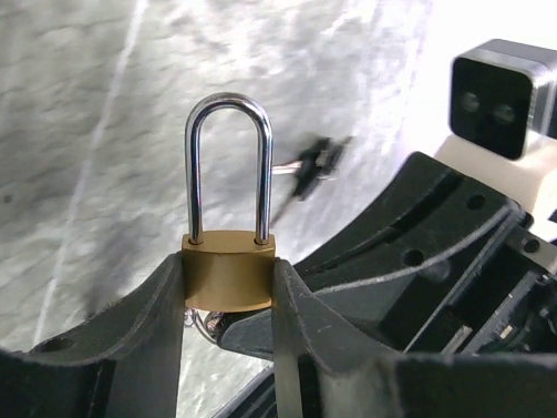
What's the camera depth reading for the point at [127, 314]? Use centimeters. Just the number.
9.1

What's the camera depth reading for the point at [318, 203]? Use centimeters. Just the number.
40.0

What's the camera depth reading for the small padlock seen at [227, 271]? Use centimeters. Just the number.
13.3

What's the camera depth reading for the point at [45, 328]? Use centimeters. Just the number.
18.6

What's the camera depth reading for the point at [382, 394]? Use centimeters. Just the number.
4.2

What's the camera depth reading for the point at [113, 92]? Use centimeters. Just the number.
17.7

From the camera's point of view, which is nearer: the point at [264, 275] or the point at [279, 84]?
point at [264, 275]

